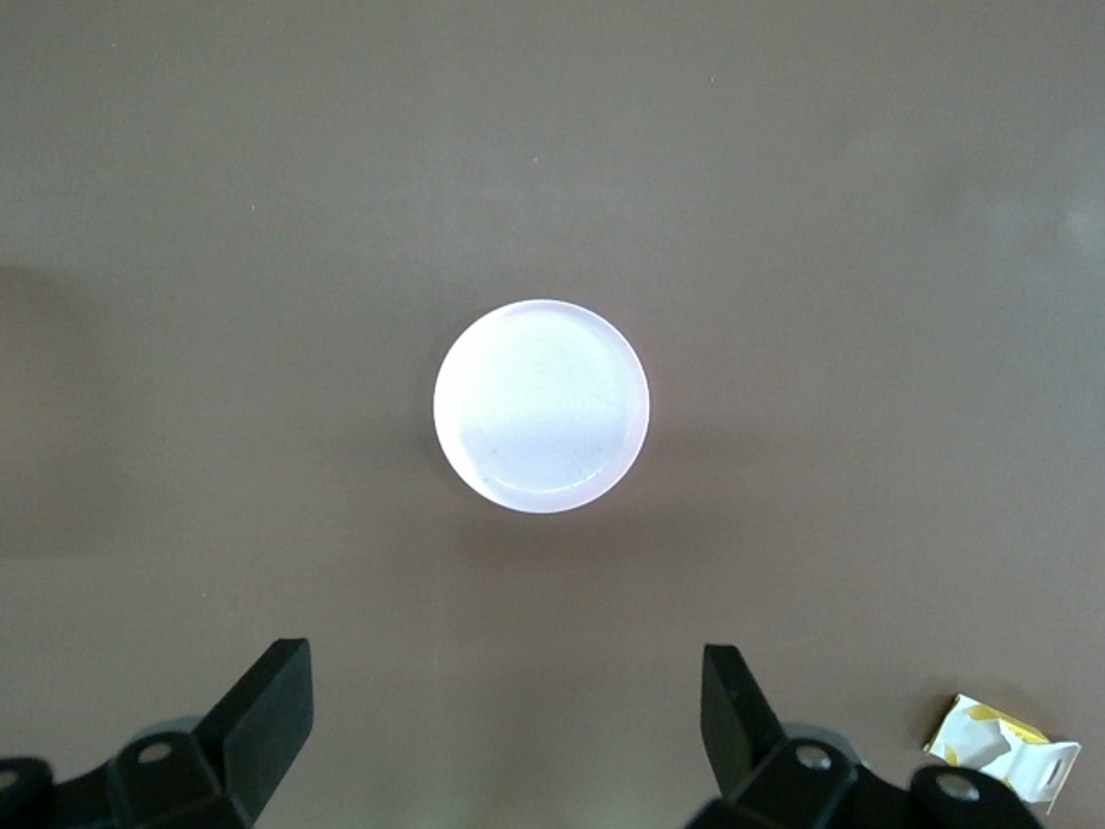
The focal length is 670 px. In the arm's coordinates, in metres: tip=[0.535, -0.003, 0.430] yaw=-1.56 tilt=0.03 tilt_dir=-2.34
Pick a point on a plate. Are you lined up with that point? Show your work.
Plate: pixel (543, 387)
Going straight down, the gripper lands at: (530, 420)
Error right in the image ≈ 0.011 m
Error up in the image ≈ 0.029 m
Image right, in the arm's axes = (cos(yaw), sin(yaw)) = (cos(-1.56), sin(-1.56)) = (0.011, -1.000)
Image up, in the arm's axes = (-sin(yaw), cos(yaw)) = (1.000, 0.011)
Move = error right · image right + error up · image up = 0.011 · (0.011, -1.000) + 0.029 · (1.000, 0.011) = (0.029, -0.011) m
Goal = tip + move = (0.535, -0.003) + (0.029, -0.011) = (0.564, -0.014) m
Distance to move = √(0.029² + (-0.011)²) = 0.031 m
Lined up (within 0.02 m)? 0.031 ≥ 0.02, so no
